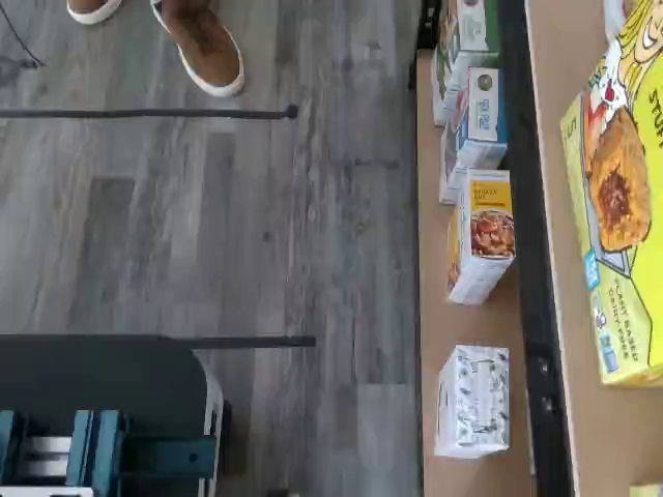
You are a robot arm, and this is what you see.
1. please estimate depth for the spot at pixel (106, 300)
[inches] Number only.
42.7
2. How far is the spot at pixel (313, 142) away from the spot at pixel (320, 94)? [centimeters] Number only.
11.0
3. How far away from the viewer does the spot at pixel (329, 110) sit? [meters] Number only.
1.205
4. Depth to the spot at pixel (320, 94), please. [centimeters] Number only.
121.9
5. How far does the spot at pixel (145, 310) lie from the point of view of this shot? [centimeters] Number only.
107.6
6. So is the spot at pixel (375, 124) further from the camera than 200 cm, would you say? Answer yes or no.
No.
